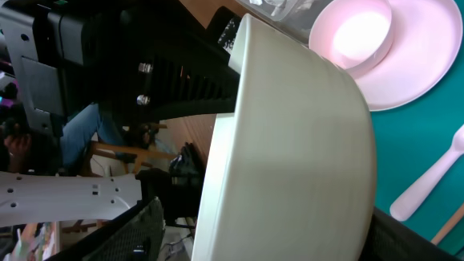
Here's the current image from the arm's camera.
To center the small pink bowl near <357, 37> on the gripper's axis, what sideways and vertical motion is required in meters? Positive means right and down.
(+0.153, -0.016)
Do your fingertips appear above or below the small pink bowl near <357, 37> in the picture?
Below.
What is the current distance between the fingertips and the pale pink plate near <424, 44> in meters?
0.340
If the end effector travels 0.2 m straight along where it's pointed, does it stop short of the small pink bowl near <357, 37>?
Yes.
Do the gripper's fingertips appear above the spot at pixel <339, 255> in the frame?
Yes.
